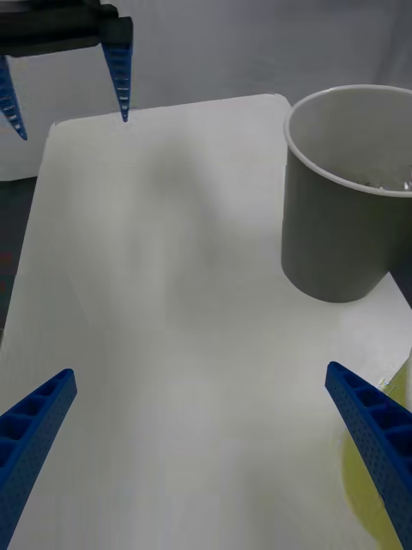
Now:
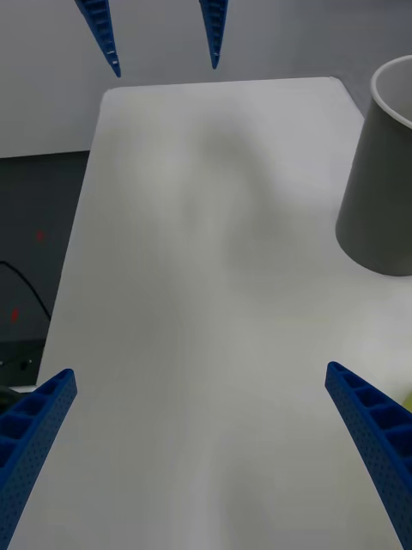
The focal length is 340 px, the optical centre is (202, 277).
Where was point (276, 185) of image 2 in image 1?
[222, 214]
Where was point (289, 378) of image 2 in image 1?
[235, 423]
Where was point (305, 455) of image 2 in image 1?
[251, 505]
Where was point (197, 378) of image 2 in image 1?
[143, 432]
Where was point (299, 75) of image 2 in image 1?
[256, 84]
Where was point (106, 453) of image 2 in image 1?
[49, 525]
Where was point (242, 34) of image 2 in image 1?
[194, 49]
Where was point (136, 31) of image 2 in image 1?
[86, 53]
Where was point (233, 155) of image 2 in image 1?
[178, 185]
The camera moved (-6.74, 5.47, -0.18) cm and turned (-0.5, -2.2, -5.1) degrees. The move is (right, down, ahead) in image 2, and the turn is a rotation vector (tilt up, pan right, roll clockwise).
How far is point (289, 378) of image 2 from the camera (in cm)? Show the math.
In image 1: (235, 423)
Lens distortion: small
Corrected for the turn = (235, 423) rotated by (0.5, 2.2, 5.1) degrees = (235, 423)
Parallax in x = 235 - 289 = -54 px
Pixels from centre = 235 - 202 = 33 px
Depth = (focal length * move right - pixels from centre * move ahead) / parallax = (340 * (-6.74) - 33 * (-0.18)) / (-54) = (-2291.6 - (-5.94)) / (-54) = -2285.66 / (-54) = 42.3 cm
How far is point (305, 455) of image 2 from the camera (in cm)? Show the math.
In image 1: (251, 505)
Lens distortion: small
Corrected for the turn = (251, 505) rotated by (0.5, 2.2, 5.1) degrees = (244, 506)
Parallax in x = 244 - 305 = -61 px
Pixels from centre = 244 - 202 = 42 px
Depth = (focal length * move right - pixels from centre * move ahead) / parallax = (340 * (-6.74) - 42 * (-0.18)) / (-61) = (-2291.6 - (-7.56)) / (-61) = -2284.04 / (-61) = 37.4 cm
